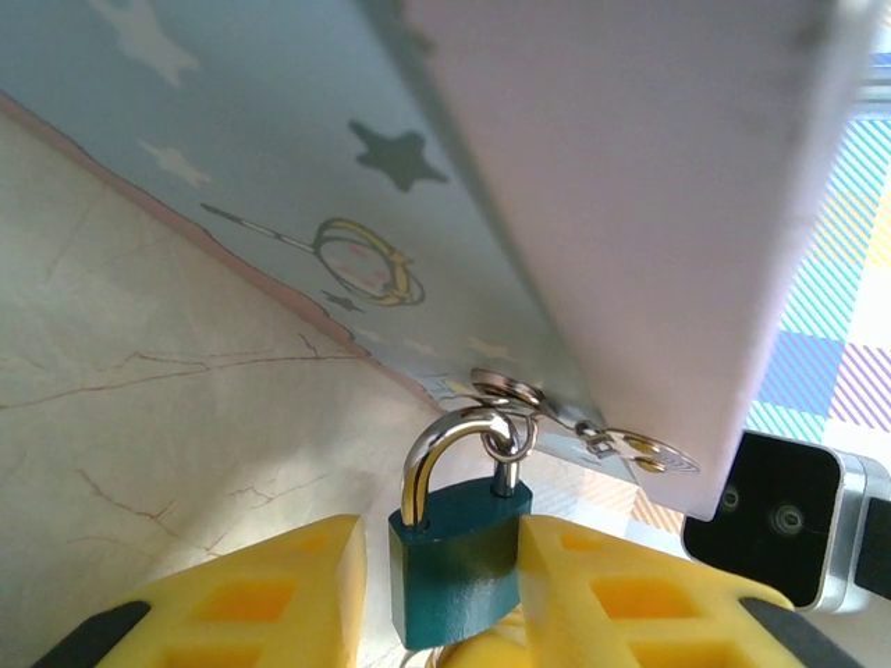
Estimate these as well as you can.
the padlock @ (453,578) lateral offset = right 0.2 cm
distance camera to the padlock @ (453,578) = 9.1 cm
